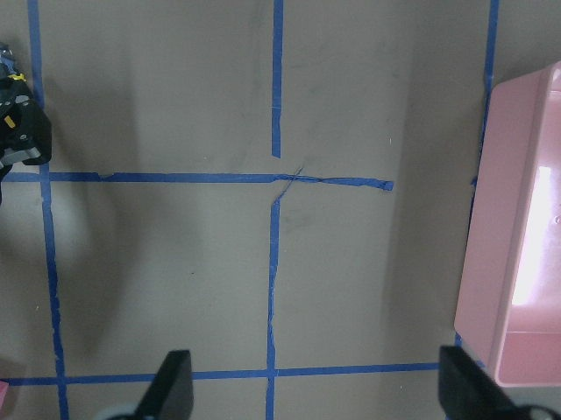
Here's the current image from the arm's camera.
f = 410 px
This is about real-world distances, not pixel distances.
[request] distance from point column 146, row 303 to point column 381, row 73?
[reply] 14.3 in
[request] how far point column 390, row 145 from point column 169, row 367
[reply] 15.0 in
[request] Is the gap between the camera and point column 169, row 367 smaller than 3 in?
[reply] no
[request] Point column 538, row 255 is how far from the camera?
[reply] 19.5 in
[request] Give the depth of point column 499, row 111 relative to the camera.
[reply] 17.1 in
[request] Would you say point column 146, row 303 sits under 9.1 in away from the camera?
[reply] no
[request] How far into the scene is point column 390, row 145, counting from the camera?
[reply] 17.9 in
[request] I'm wondering how far point column 499, row 111 is from point column 538, row 255.
[reply] 7.5 in
